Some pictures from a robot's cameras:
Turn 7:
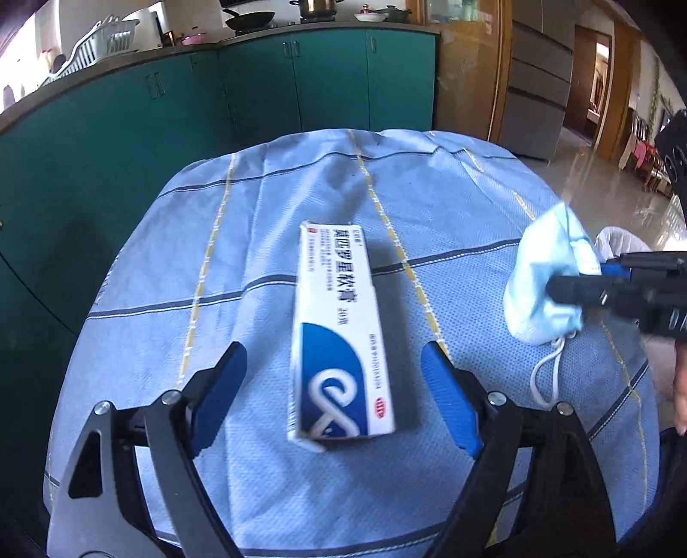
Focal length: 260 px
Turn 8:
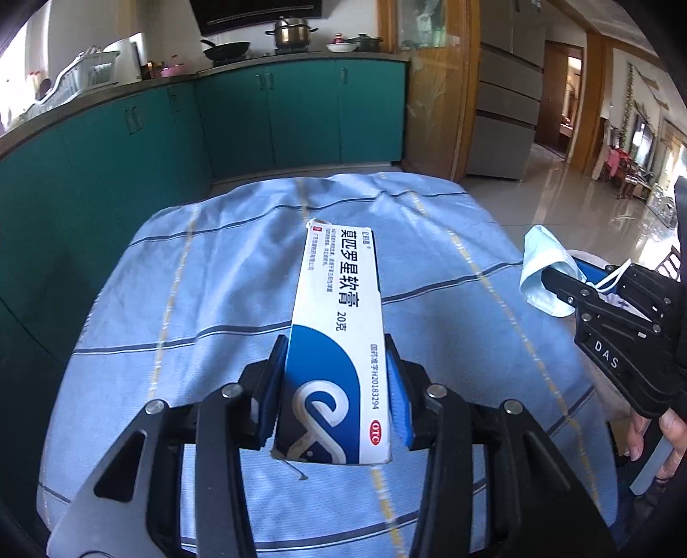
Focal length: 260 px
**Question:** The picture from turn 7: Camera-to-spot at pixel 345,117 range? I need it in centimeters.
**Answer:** 140.1

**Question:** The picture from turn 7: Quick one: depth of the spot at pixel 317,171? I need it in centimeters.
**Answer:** 25.4

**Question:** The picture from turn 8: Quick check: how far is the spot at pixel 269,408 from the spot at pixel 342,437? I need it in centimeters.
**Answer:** 2.8

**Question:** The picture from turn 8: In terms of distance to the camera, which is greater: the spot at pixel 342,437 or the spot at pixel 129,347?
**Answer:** spot at pixel 129,347

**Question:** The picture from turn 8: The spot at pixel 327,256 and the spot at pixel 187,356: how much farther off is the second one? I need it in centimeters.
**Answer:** 4.5

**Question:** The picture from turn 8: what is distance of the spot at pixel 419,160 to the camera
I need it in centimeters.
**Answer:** 140.8

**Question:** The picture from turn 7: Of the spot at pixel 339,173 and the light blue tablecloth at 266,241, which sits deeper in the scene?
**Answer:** spot at pixel 339,173

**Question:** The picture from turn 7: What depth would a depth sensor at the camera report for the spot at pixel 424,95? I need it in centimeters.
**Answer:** 127.7

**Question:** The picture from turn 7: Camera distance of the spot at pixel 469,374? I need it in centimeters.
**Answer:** 8.5

